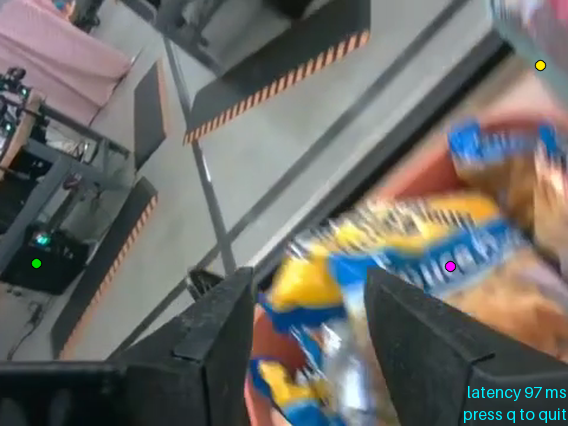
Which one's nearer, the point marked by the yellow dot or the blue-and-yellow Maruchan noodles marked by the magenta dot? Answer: blue-and-yellow Maruchan noodles marked by the magenta dot
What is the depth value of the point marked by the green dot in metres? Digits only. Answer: 2.93
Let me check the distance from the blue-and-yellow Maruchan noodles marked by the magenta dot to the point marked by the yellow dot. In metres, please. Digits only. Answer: 0.11
